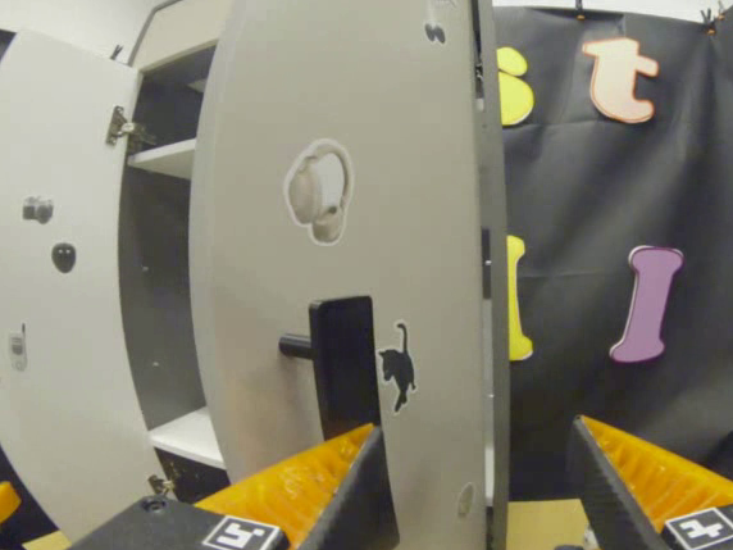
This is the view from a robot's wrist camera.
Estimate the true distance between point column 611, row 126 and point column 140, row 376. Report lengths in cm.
109.6 centimetres
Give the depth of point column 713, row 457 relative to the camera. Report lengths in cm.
66.0 centimetres
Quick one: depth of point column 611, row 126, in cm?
77.2 centimetres
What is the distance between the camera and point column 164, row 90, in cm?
53.4 centimetres
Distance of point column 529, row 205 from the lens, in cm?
84.6 centimetres
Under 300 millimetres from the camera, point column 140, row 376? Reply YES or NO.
NO
